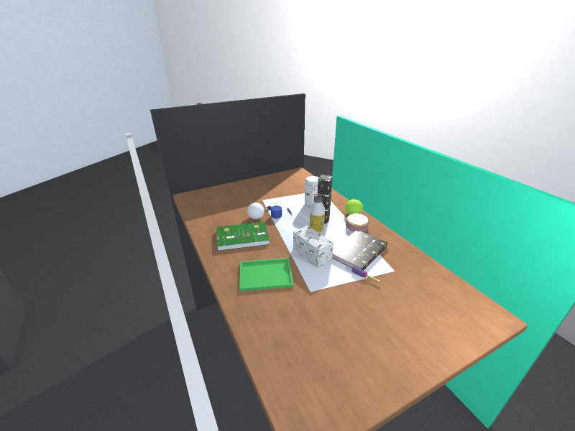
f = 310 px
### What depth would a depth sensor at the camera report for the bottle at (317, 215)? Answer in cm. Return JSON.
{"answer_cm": 110.2}

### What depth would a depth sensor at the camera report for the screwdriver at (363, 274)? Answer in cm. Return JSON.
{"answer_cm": 95.0}

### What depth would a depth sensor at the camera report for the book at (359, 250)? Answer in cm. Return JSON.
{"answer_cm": 104.4}

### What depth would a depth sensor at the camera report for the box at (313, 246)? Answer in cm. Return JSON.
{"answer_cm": 97.9}

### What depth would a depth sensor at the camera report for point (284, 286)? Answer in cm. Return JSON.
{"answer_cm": 92.3}

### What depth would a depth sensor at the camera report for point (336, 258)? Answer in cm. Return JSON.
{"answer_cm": 103.1}

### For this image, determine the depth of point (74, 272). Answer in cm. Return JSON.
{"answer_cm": 212.7}

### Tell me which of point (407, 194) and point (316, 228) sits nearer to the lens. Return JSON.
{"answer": "point (316, 228)"}

